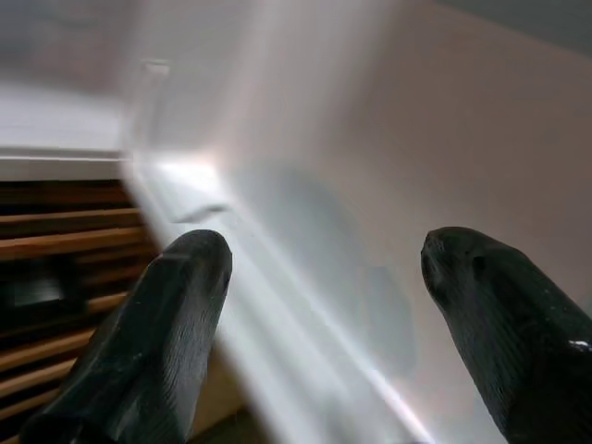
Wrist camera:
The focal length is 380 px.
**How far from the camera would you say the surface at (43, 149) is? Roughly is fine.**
28 centimeters

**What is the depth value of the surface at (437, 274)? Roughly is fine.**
9 centimeters

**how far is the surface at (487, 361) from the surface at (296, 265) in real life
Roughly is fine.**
15 centimeters

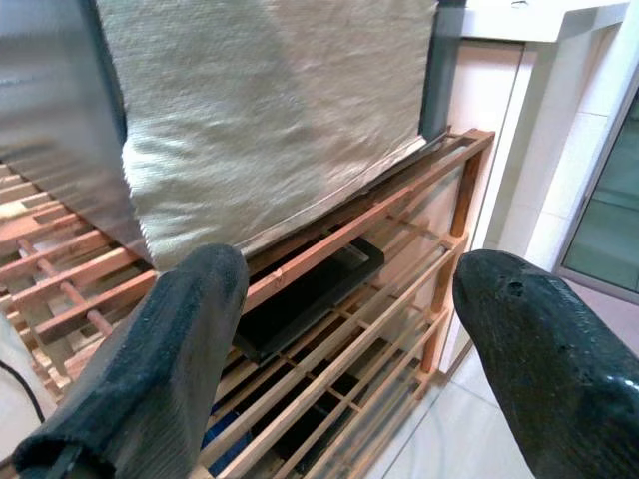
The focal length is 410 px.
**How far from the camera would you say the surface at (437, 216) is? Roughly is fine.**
72 centimeters

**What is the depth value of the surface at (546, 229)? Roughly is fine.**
113 centimeters

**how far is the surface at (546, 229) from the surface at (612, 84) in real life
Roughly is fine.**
39 centimeters

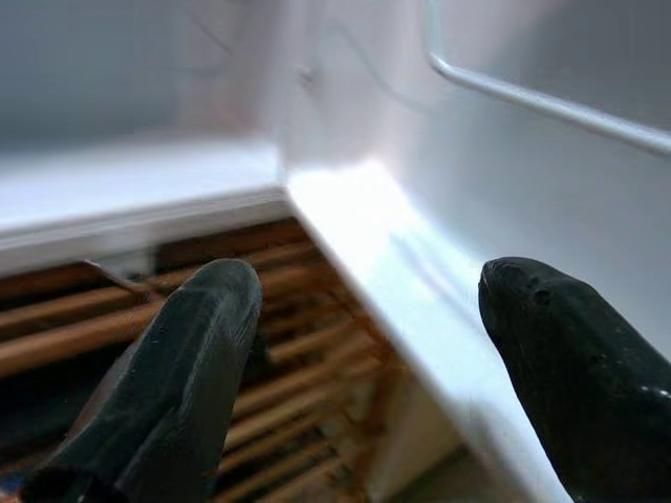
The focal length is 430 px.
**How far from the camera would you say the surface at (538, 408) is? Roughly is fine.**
8 centimeters

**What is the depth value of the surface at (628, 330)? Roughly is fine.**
7 centimeters

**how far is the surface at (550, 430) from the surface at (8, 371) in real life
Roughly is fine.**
30 centimeters

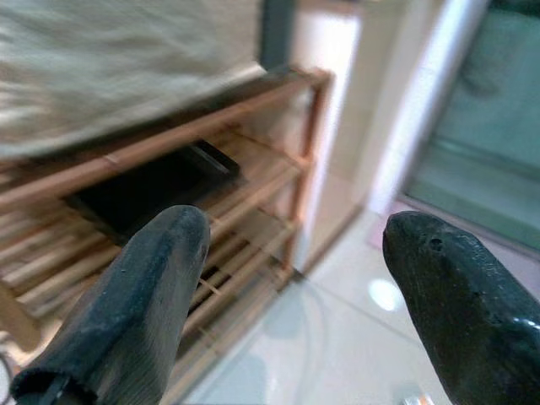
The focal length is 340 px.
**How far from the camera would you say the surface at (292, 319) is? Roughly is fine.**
93 centimeters

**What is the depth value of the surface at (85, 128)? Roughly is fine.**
31 centimeters

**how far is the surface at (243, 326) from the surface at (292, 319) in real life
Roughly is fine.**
14 centimeters

